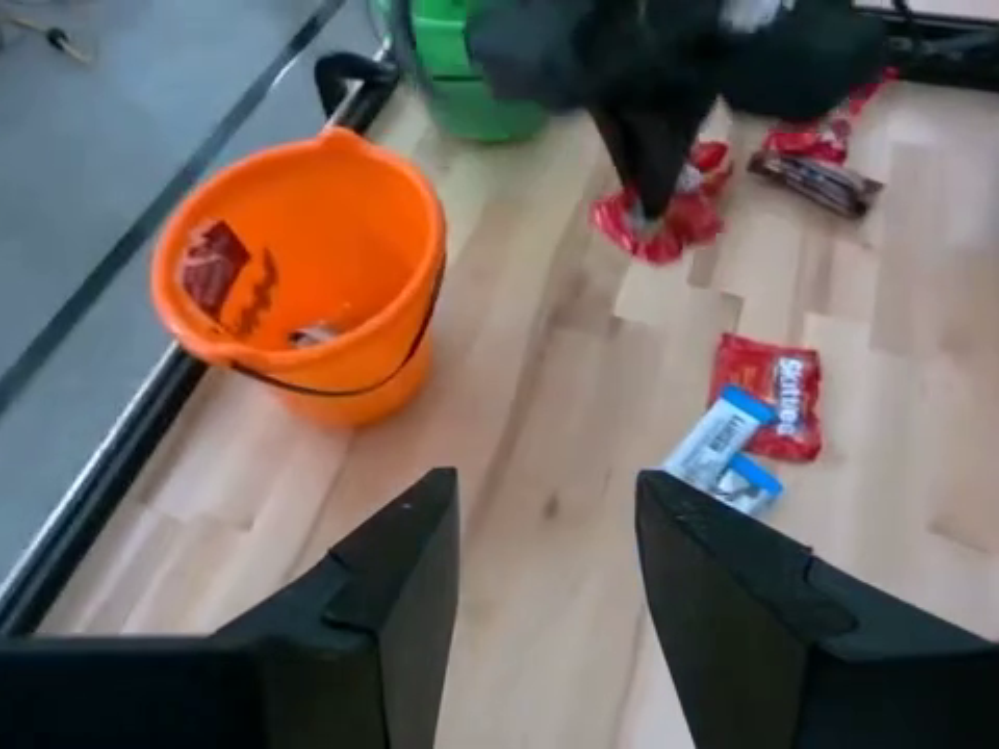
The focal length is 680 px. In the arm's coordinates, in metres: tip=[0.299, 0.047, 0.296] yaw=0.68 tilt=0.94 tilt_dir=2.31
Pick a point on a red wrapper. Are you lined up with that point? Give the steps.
Red wrapper: pixel (771, 371)
Going straight down, the gripper lands at: (554, 726)
Error right in the picture ≈ 0.156 m
Error up in the picture ≈ 0.210 m
Picture right, in the arm's axes = (cos(yaw), sin(yaw)) = (cos(0.68), sin(0.68)) = (0.778, 0.629)
Picture up, in the arm's axes = (-sin(yaw), cos(yaw)) = (-0.629, 0.778)
Move = error right * picture right + error up * picture up = 0.156 * (0.778, 0.629) + 0.210 * (-0.629, 0.778) = (-0.011, 0.262) m
Target = tip + move = (0.299, 0.047) + (-0.011, 0.262) = (0.288, 0.309) m
Distance to move = sqrt((-0.011)^2 + 0.262^2) = 0.262 m
Lined up (within 0.02 m)? 0.262 >= 0.02, so no
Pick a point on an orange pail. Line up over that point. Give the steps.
Orange pail: pixel (300, 252)
Going straight down, the gripper lands at: (554, 726)
Error right in the picture ≈ -0.160 m
Error up in the picture ≈ 0.290 m
Picture right, in the arm's axes = (cos(yaw), sin(yaw)) = (cos(0.68), sin(0.68)) = (0.778, 0.629)
Picture up, in the arm's axes = (-sin(yaw), cos(yaw)) = (-0.629, 0.778)
Move = error right * picture right + error up * picture up = -0.160 * (0.778, 0.629) + 0.290 * (-0.629, 0.778) = (-0.307, 0.125) m
Target = tip + move = (0.299, 0.047) + (-0.307, 0.125) = (-0.008, 0.172) m
Distance to move = sqrt((-0.307)^2 + 0.125^2) = 0.331 m
Lined up before moving (within 0.02 m)? 0.331 >= 0.02, so no
